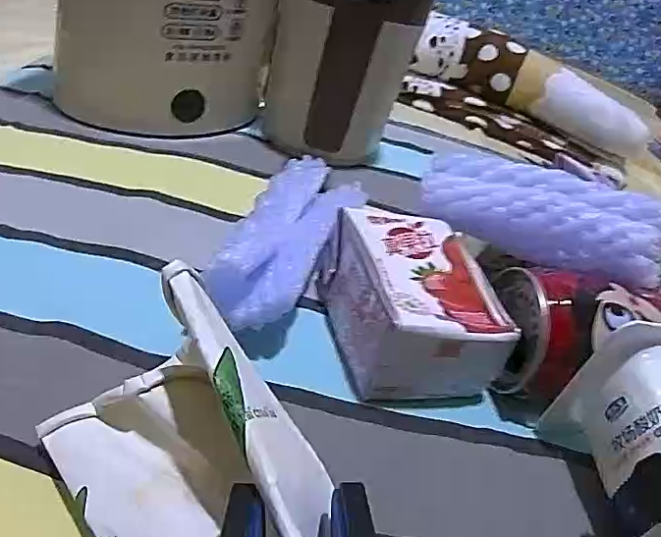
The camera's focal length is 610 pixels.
Q: In this picture, how far from the camera is the spot at (180, 508), in cm?
A: 12.7 centimeters.
Q: Can you see whether the spot at (203, 349) or the spot at (367, 251) is farther from the camera?
A: The spot at (367, 251).
Q: need distance the spot at (367, 251) to the spot at (219, 44)
Answer in cm.
A: 17.3 centimeters.
